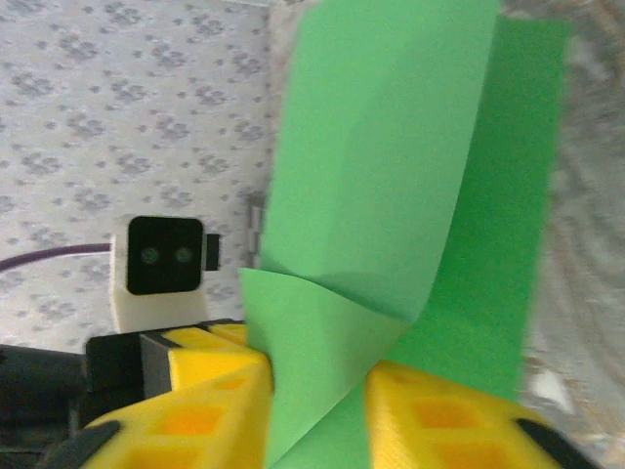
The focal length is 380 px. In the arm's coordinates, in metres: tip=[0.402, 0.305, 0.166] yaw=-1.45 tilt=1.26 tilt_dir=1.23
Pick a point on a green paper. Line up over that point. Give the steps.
Green paper: at (413, 65)
Where the gripper would land: (341, 375)
Error right in the image ≈ 0.012 m
Error up in the image ≈ 0.074 m
Image right, in the arm's axes = (cos(yaw), sin(yaw)) = (cos(-1.45), sin(-1.45)) = (0.121, -0.993)
Image up, in the arm's axes = (-sin(yaw), cos(yaw)) = (0.993, 0.121)
Move = error right × image right + error up × image up = 0.012 × (0.121, -0.993) + 0.074 × (0.993, 0.121) = (0.075, -0.003) m
Target = tip + move = (0.402, 0.305) + (0.075, -0.003) = (0.477, 0.302) m
Distance to move = √(0.075² + (-0.003)²) = 0.075 m
Lined up to begin with (within 0.02 m)? 0.075 ≥ 0.02, so no
